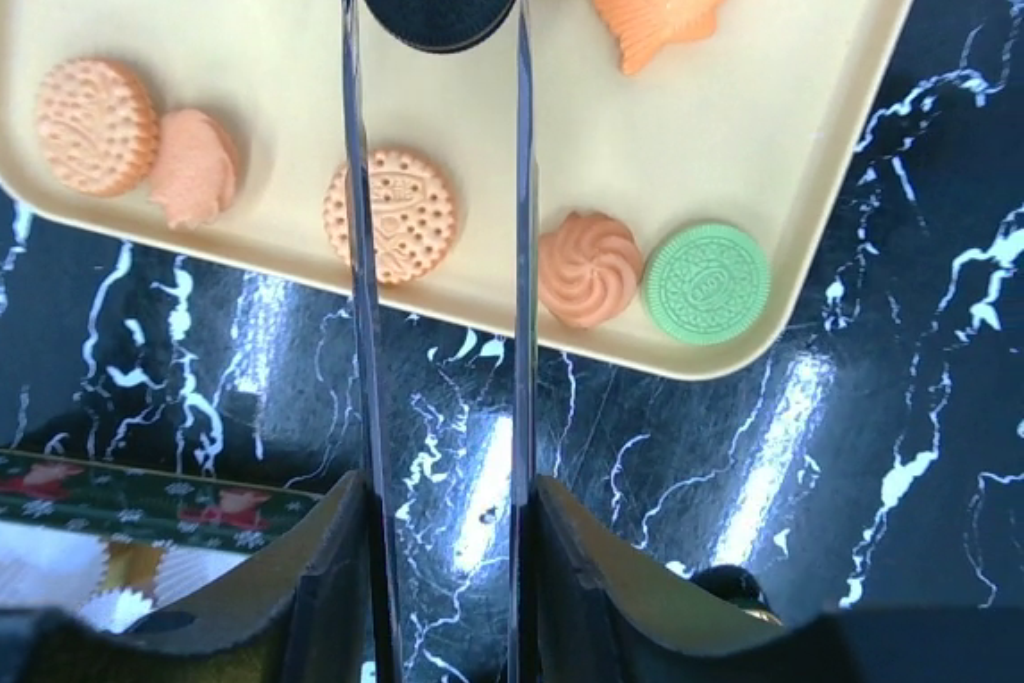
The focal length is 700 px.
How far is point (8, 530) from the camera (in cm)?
29.4
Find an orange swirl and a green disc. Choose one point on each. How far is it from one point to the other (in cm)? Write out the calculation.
Orange swirl: at (588, 267), depth ≈ 25.0 cm
Green disc: at (708, 281), depth ≈ 25.3 cm
Difference in the image plane ≈ 4.5 cm
Depth difference = 25.3 - 25.0 = 0.3 cm
Straight-line distance = √(difference in the image plane² + depth difference²) = √(4.5² + 0.3²) = 4.5 cm
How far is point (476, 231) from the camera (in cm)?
26.1
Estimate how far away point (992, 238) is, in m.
0.253
